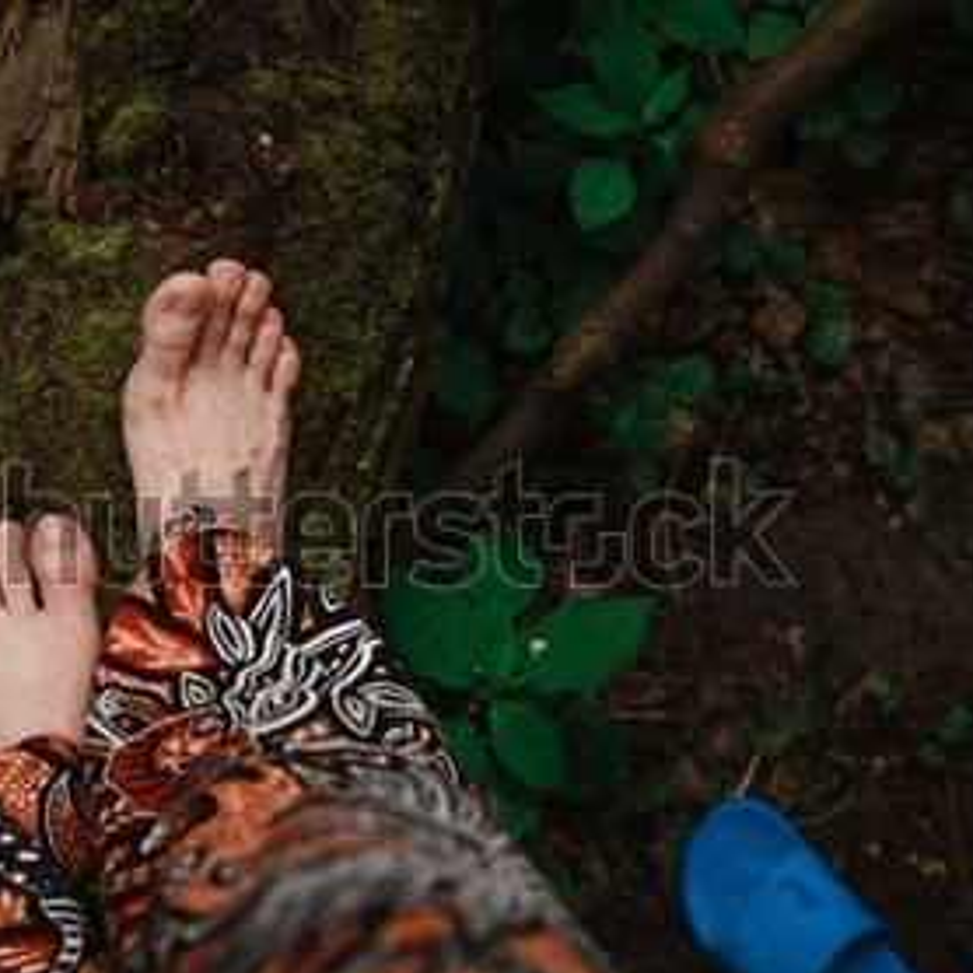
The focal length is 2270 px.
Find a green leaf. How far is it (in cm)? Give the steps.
Location: (582, 642)
Opposite edges: (523, 677), (649, 610)
Apparent size = √((649 − 523)² + (677 − 610)²) = 143 px
True size ≈ 8.6 cm
Distance from the camera = focal length × true size ÷ apparent size = 2270 × 8.6 ÷ 143 = 136.5 cm
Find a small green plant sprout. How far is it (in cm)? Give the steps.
Location: (516, 673)
Opposite edges: (453, 568), (589, 792)
Apparent size = √((589 − 453)² + (792 − 568)²) = 262 px
True size ≈ 15.9 cm
Distance from the camera = focal length × true size ÷ apparent size = 2270 × 15.9 ÷ 262 = 137.8 cm
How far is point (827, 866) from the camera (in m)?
1.558
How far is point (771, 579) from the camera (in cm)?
157.3
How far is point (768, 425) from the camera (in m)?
1.583
